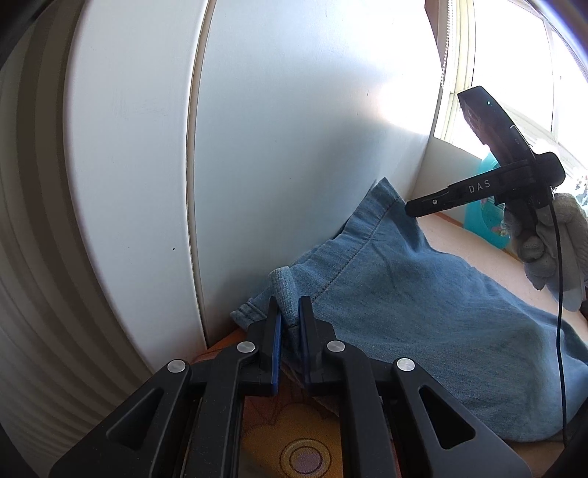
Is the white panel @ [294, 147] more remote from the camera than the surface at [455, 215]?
nope
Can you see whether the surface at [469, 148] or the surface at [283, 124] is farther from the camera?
surface at [469, 148]
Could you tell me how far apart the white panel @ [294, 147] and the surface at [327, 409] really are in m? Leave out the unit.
0.133
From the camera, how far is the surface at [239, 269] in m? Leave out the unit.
0.115
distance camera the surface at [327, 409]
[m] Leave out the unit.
0.091
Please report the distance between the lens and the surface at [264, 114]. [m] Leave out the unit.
0.080
